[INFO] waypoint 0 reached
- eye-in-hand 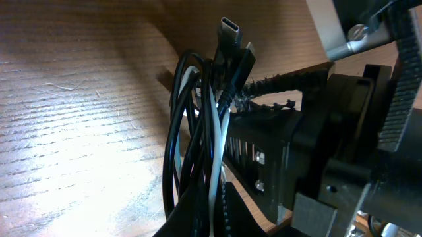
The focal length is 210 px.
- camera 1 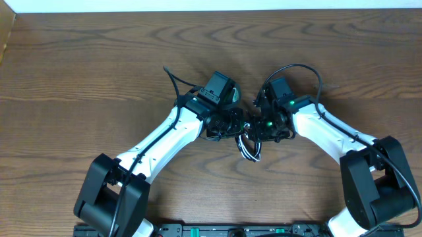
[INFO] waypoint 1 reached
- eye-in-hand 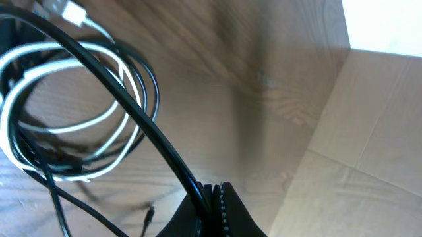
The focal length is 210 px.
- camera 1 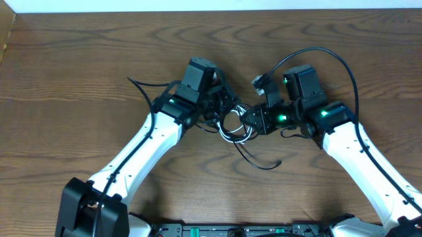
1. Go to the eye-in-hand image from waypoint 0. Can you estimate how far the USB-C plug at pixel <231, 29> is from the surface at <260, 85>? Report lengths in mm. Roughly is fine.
about 45 millimetres
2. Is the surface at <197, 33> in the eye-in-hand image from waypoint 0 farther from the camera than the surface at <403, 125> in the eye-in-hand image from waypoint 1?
no
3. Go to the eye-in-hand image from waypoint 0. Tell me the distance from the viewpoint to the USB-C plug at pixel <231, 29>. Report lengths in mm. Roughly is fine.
about 126 millimetres
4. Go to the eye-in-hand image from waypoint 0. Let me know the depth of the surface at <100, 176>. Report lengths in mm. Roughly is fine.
about 164 millimetres
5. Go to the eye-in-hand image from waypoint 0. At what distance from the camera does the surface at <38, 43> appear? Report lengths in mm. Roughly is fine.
about 117 millimetres
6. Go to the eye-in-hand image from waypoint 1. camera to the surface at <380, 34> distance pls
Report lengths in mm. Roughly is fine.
about 663 millimetres
